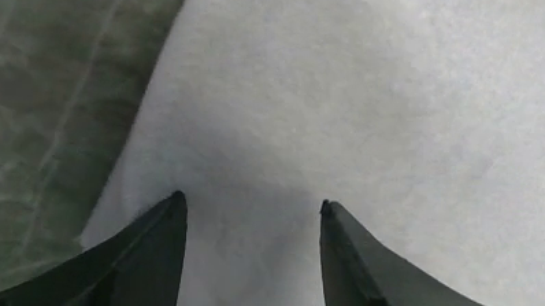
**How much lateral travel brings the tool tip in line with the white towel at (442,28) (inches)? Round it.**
Probably 2 inches to the right.

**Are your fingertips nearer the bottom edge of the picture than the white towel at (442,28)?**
Yes.

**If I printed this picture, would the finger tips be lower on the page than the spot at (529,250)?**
No.

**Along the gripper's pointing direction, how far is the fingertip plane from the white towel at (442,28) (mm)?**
The white towel at (442,28) is 51 millimeters ahead.

